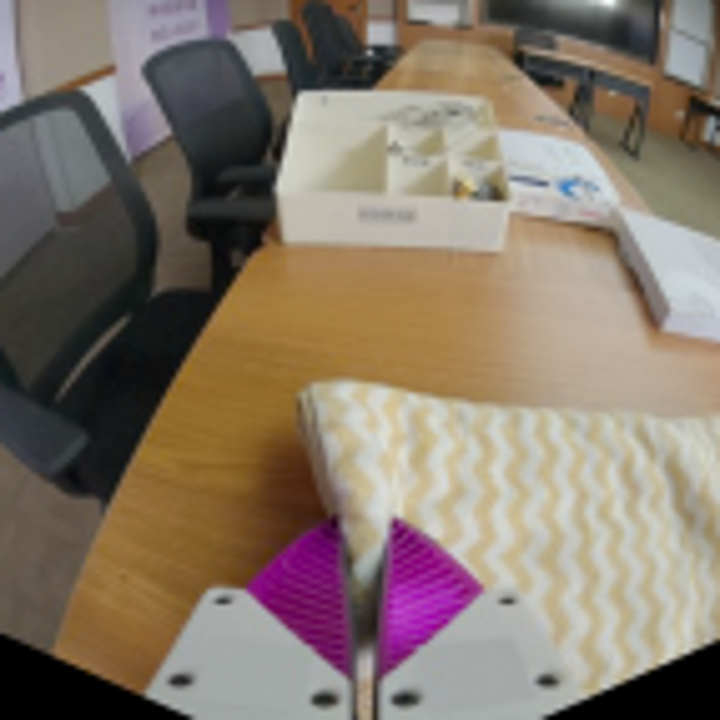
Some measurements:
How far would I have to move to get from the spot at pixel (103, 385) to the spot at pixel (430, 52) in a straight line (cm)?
192.8 centimetres.
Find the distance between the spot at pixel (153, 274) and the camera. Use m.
0.882 metres.
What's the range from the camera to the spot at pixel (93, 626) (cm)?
16.5 centimetres.
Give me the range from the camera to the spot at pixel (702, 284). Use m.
0.334 metres.
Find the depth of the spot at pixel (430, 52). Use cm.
166.6 centimetres.
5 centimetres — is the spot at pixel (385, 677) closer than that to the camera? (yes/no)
No.
